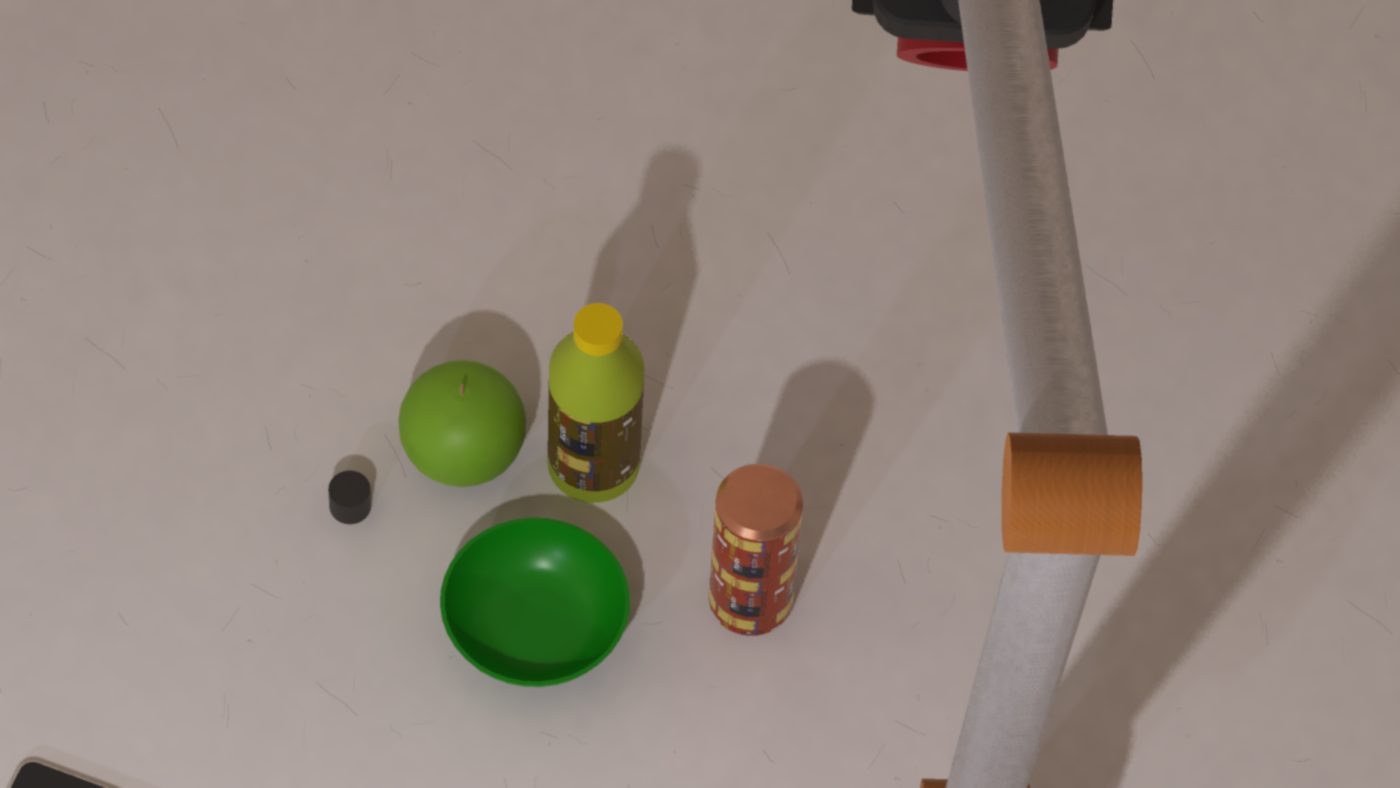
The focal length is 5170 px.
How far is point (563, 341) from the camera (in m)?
3.187
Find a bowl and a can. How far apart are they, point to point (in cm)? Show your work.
Bowl: pixel (535, 602), depth ≈ 323.9 cm
Can: pixel (755, 549), depth ≈ 313.4 cm
Offset in the image plane ≈ 14.1 cm
Depth offset = 323.9 - 313.4 = 10.5 cm
Straight-line distance = √(offset in the image plane² + depth offset²) = √(14.1² + 10.5²) = 17.6 cm
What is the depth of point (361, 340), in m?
3.335
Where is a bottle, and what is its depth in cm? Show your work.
Location: (595, 407)
Opposite edges: (548, 401), (642, 404)
Size in the image = √((642 - 548)² + (404 - 401)²) = 94 px
Actual size ≈ 5.8 cm
Depth = focal length × actual size / size in the image = 5170 × 5.8 / 94 = 319.0 cm
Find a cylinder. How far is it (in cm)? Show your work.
Location: (349, 497)
Opposite edges: (349, 470), (349, 523)
Size in the image = 523 - 470 = 53 px
Actual size ≈ 3.3 cm
Depth = focal length × actual size / size in the image = 5170 × 3.3 / 53 = 321.9 cm
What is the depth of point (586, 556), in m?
3.237
